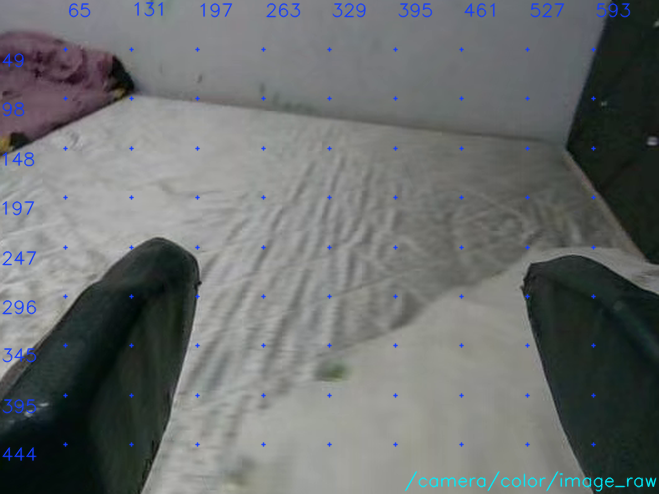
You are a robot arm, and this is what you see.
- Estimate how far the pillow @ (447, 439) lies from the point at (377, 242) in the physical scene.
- 21 in
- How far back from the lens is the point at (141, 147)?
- 45 in
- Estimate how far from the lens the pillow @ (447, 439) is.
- 14 in
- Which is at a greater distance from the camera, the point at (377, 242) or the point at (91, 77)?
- the point at (91, 77)
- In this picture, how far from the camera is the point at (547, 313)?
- 4 in
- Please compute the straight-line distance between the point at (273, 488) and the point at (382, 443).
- 4 in
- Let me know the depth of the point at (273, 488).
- 15 in
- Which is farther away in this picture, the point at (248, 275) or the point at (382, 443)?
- the point at (248, 275)
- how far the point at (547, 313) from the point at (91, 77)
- 59 in
